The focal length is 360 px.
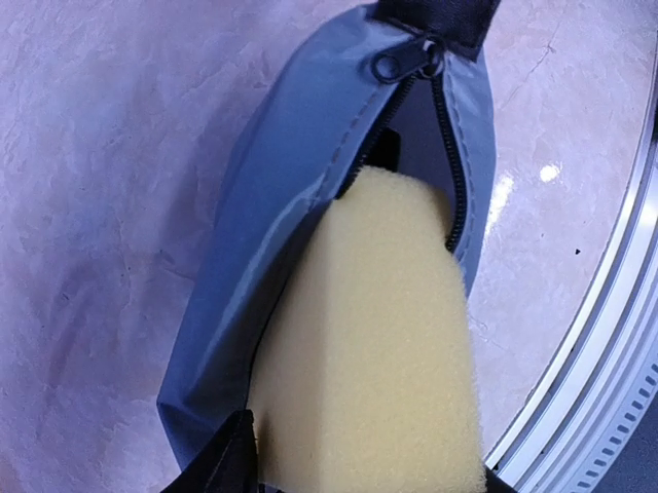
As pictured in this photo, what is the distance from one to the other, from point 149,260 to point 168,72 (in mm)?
116

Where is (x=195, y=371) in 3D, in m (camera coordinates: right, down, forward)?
(-0.042, 0.039, 0.104)

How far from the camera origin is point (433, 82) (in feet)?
0.256

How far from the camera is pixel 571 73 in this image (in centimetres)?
18.8

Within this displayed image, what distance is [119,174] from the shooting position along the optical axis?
0.639 feet

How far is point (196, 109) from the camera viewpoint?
0.632ft

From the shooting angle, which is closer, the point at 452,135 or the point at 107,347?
the point at 452,135

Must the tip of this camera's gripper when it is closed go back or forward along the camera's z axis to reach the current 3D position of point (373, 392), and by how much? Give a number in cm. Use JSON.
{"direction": "back", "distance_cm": 3.7}

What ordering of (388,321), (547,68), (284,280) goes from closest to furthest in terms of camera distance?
(388,321) < (284,280) < (547,68)

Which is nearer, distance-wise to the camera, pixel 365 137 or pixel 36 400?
pixel 365 137

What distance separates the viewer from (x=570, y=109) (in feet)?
0.621

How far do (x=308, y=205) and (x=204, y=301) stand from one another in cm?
4.4

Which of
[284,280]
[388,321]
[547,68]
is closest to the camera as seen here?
[388,321]

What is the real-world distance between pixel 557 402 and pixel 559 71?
222mm

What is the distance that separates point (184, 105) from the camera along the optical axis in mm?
193

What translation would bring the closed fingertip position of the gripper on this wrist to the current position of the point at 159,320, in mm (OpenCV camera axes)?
(-103, -7, 104)

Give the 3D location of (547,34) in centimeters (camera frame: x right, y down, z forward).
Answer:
(14.8, -14.5, 18.7)

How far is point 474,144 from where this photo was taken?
8.2 cm

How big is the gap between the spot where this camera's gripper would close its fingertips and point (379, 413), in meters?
0.046

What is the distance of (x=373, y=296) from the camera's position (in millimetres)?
67

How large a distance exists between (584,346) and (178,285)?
0.261m

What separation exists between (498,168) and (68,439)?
14.18 inches

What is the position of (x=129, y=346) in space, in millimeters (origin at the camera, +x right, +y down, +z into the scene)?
(-127, 63, 199)

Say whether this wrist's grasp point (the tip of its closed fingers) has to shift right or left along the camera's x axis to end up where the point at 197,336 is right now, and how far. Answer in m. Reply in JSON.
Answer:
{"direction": "left", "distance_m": 0.041}

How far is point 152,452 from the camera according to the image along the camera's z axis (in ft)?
0.666

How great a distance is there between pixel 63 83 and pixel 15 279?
0.148 meters
